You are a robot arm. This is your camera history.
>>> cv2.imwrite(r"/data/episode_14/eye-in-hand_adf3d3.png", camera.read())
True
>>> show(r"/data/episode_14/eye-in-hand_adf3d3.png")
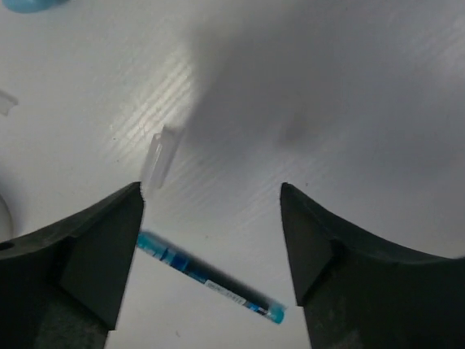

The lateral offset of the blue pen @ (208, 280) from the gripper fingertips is 0.4 centimeters left.
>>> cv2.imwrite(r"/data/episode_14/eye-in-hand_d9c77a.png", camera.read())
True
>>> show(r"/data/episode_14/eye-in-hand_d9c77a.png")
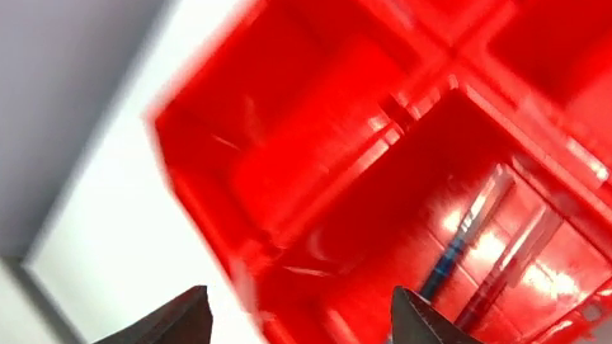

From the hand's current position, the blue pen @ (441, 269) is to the right.
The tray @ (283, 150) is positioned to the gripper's left.
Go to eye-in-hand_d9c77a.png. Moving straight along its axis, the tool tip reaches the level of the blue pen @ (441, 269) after 8.3 centimeters.
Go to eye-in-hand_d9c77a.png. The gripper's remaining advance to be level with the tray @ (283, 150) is 18.5 centimeters.
